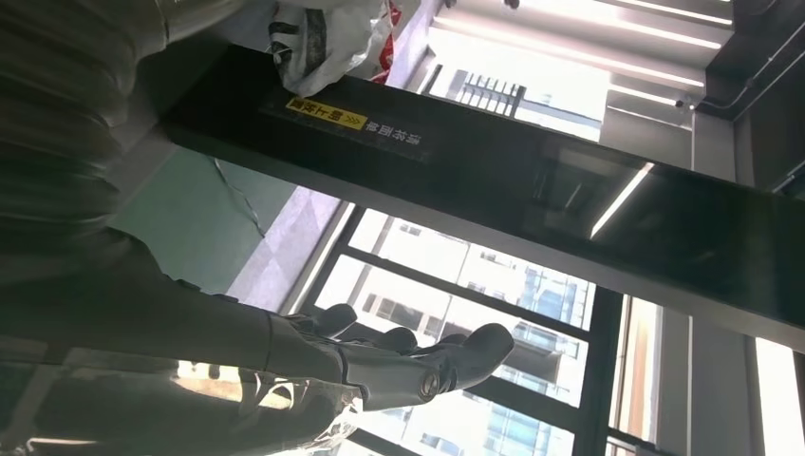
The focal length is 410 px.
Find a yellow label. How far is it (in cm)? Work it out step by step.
Location: (311, 108)
Endpoints: (289, 101), (364, 124)
Size in the image = sqrt((364 - 289)^2 + (124 - 101)^2) = 78 px
True size: about 9.3 cm
Distance from the camera = focal length * true size / size in the image = 410 * 9.3 / 78 = 48.9 cm
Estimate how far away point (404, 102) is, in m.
0.466
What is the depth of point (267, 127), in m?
0.448
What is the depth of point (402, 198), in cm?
40.2
